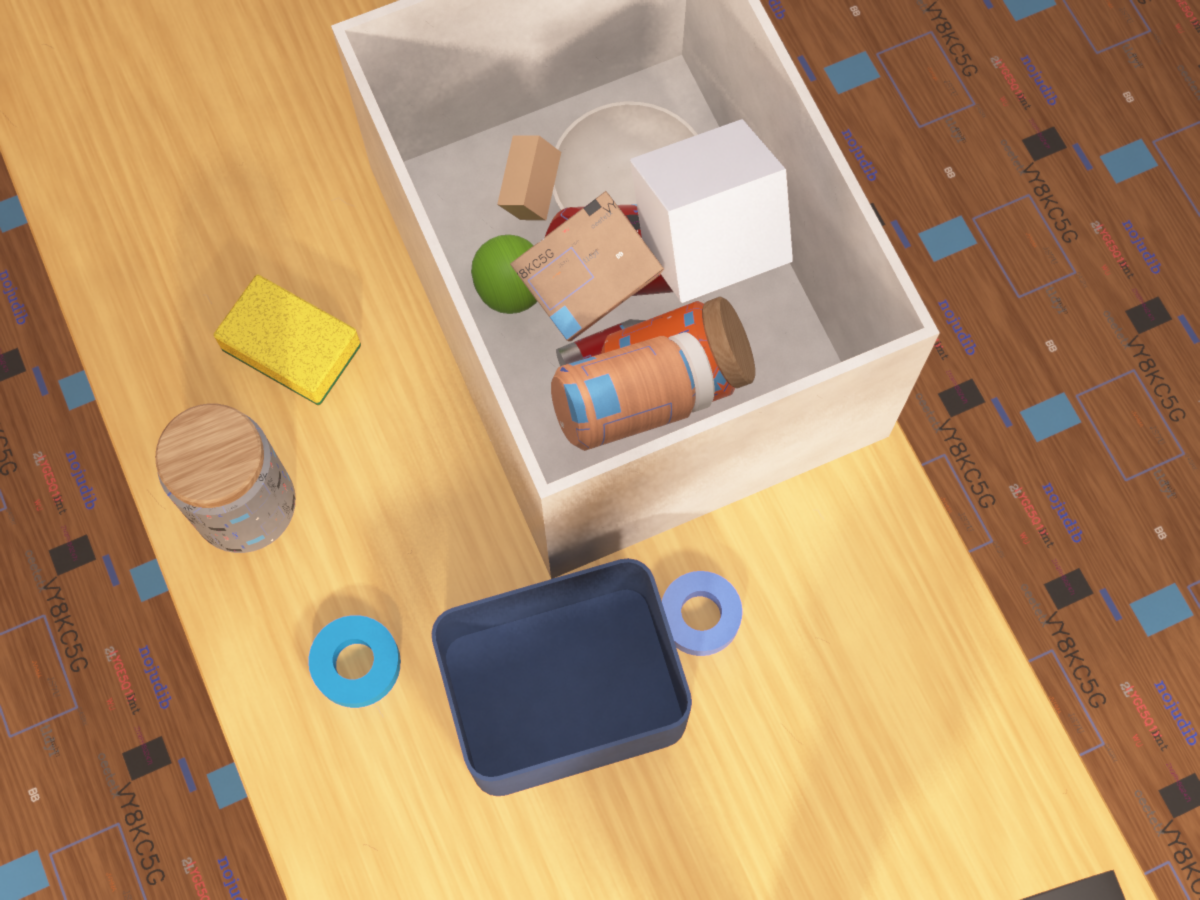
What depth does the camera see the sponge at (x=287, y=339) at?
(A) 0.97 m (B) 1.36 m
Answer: B
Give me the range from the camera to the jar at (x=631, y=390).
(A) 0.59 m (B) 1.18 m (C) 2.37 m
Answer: B
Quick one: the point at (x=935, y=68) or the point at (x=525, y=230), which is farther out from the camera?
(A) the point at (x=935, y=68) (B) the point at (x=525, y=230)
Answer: A
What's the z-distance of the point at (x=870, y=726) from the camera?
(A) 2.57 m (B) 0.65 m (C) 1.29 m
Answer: C
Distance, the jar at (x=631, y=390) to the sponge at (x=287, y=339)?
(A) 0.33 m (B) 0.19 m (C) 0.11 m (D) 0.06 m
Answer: A
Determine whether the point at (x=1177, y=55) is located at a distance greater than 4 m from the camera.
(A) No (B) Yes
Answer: A
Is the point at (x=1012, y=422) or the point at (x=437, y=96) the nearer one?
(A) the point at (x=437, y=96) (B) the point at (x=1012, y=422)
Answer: A
